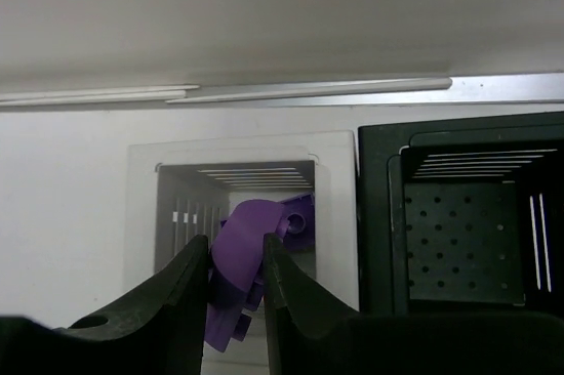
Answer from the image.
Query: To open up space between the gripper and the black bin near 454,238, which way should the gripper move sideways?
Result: left
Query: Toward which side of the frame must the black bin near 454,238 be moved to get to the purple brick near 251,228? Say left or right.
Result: left
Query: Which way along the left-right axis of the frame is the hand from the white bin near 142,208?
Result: right
